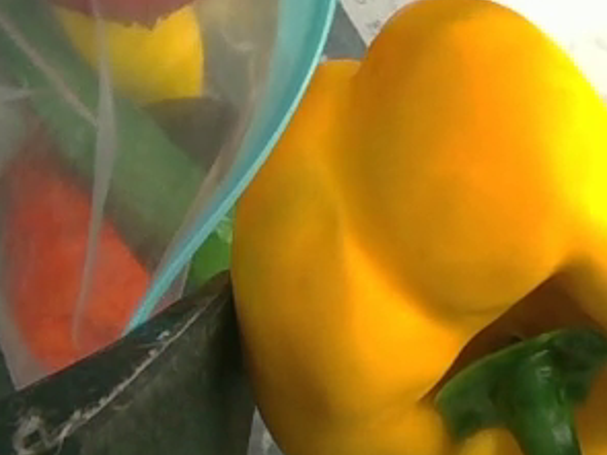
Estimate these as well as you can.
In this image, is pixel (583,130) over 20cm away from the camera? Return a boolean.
false
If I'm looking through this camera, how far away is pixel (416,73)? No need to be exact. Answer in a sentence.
That's 11cm.
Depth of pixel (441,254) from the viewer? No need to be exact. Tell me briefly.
Maybe 11cm.
